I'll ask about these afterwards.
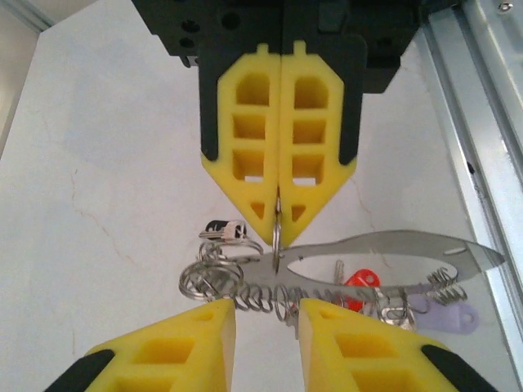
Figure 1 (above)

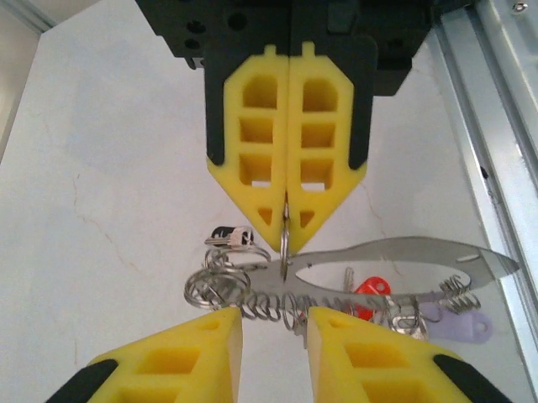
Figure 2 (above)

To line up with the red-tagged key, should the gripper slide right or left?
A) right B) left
A)
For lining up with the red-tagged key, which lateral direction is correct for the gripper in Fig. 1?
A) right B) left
A)
